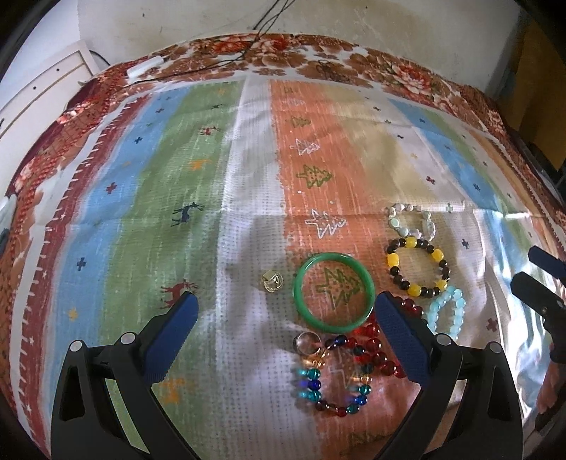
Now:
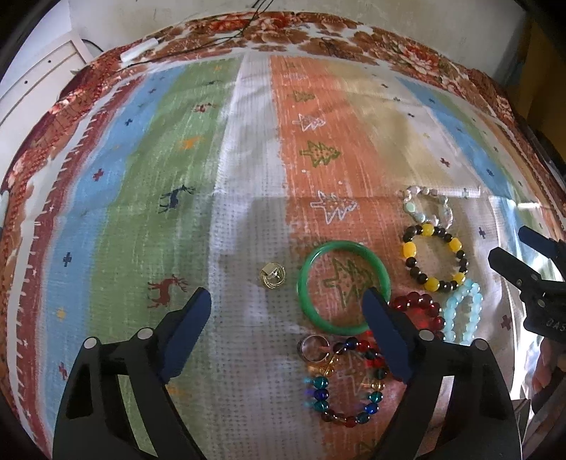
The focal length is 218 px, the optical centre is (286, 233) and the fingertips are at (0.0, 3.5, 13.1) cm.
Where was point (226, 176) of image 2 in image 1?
[231, 195]
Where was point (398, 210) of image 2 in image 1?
[384, 225]
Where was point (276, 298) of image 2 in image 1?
[275, 300]
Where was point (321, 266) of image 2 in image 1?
[314, 274]
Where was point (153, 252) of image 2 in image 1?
[166, 260]
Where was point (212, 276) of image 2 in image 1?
[219, 281]
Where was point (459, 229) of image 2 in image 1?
[442, 241]
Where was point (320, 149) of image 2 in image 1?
[314, 172]
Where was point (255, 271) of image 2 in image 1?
[257, 277]
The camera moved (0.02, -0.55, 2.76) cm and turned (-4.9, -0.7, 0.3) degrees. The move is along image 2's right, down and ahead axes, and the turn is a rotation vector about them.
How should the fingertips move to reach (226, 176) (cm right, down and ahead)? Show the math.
Same point in image 1: (231, 195)
Lens distortion: small
Without the rotation = (231, 195) rotated by (4.9, 0.7, -0.3) degrees = (233, 176)
Disparity in x = 233 - 226 = 7 px, too small to triangulate
Estimated depth: about 19.2 cm
Right of the camera: about -5.6 cm
Down from the camera: about -5.4 cm
From the fingertips = (right, down, depth) - fingertips = (-5.6, -5.4, 19.2) - (0.0, 3.5, 13.1) = (-5.6, -8.9, 6.1) cm
Would the fingertips close on that exact spot? no
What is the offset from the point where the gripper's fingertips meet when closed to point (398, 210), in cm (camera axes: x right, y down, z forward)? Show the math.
Same point in image 1: (384, 225)
Lens distortion: too large to triangulate
Estimated depth: about 19.2 cm
Right of the camera: about 11.0 cm
Down from the camera: about -2.3 cm
From the fingertips = (right, down, depth) - fingertips = (11.0, -2.3, 19.2) - (0.0, 3.5, 13.1) = (11.0, -5.8, 6.1) cm
Would the fingertips close on that exact spot? no
